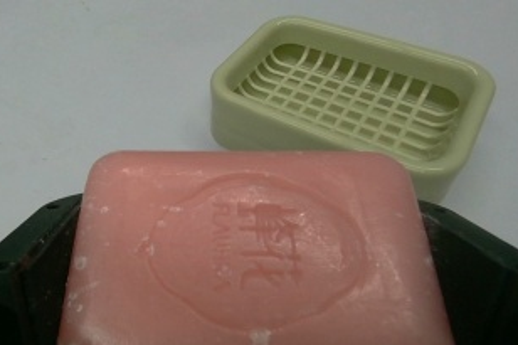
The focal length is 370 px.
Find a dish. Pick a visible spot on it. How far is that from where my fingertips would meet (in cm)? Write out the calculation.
Where the fingertips would meet: pixel (238, 223), depth: about 11.2 cm
Dish: pixel (359, 93), depth: about 19.7 cm
Forward = object depth - fingertip depth = 19.7 - 11.2 = 8.5 cm
Right of the fingertips: about 7.2 cm
Down from the fingertips: about -6.5 cm
Total distance = sqrt(forward^2 + right^2 + down^2) = sqrt(8.5^2 + 7.2^2 + (-6.5)^2) = 12.9 cm
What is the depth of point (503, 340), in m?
0.07
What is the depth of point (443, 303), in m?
0.07
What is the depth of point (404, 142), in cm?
17.6
